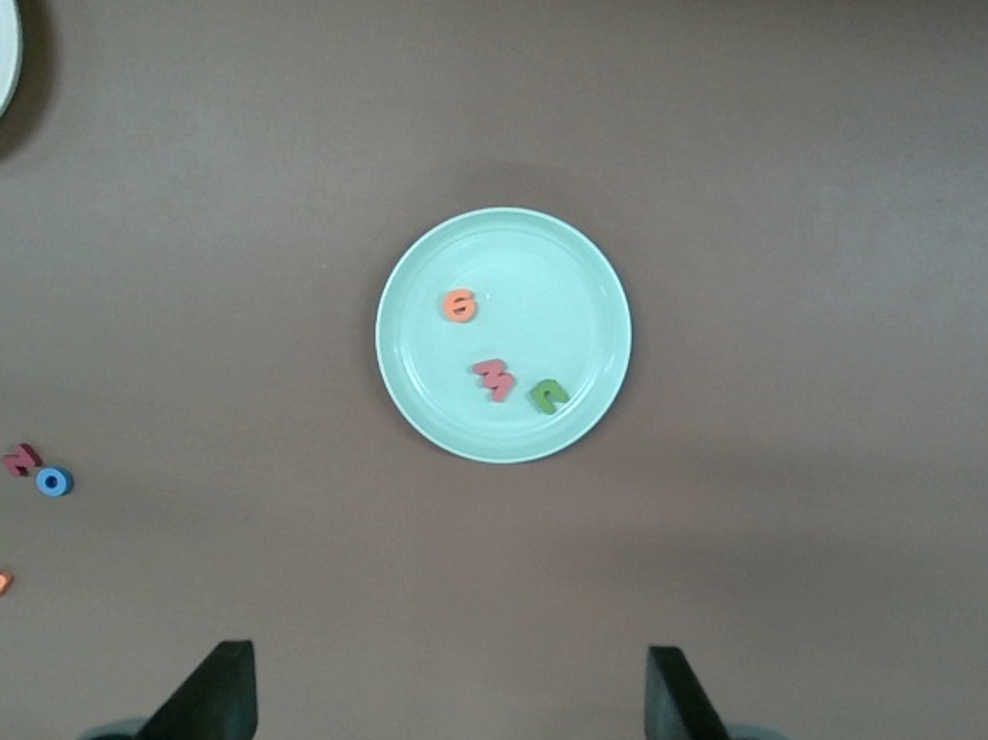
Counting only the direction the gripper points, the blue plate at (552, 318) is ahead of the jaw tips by 38.5cm.
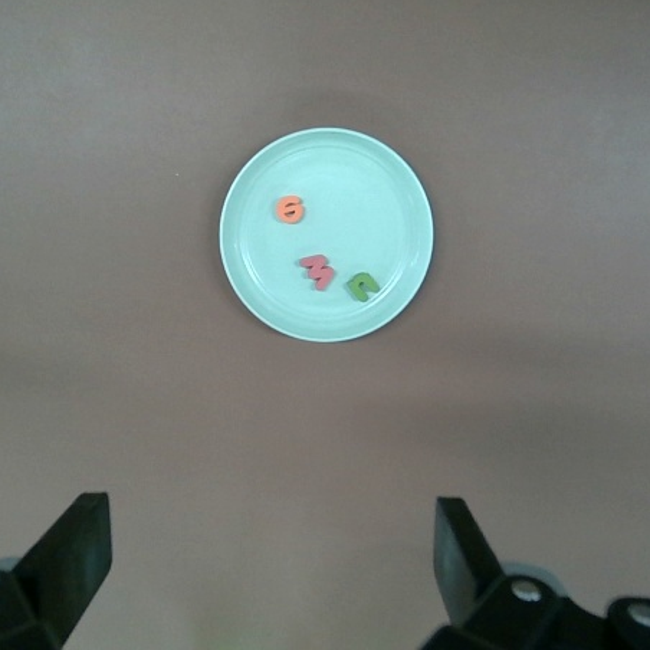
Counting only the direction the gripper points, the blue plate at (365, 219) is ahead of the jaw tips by 38.2cm.
